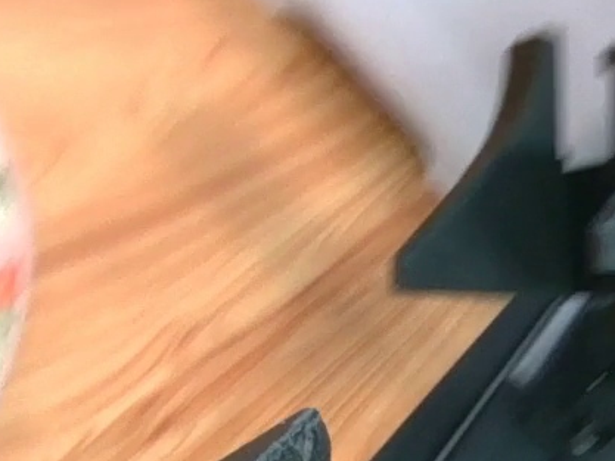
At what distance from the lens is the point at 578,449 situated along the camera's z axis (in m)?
0.44

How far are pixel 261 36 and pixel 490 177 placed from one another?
0.22m

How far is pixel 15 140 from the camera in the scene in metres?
0.38

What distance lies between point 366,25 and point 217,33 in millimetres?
73

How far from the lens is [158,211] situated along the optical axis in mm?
397

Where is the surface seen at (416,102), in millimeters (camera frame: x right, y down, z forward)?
(58, -67, 509)

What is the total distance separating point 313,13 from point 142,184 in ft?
0.56

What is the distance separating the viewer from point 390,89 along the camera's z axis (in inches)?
20.28

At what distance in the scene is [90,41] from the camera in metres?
0.44

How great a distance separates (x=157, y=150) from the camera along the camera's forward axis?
419 millimetres

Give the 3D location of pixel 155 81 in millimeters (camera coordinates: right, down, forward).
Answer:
(-61, -63, 447)

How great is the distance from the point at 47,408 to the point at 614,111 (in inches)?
8.52

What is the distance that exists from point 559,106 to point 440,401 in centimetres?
14.4

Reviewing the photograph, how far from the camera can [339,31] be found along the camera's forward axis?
0.52 meters

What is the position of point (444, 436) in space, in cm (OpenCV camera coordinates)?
(5.8, 8.8, 40.7)

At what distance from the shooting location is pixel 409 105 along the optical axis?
1.683 feet

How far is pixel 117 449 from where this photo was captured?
0.32 m

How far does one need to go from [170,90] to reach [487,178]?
0.17 m
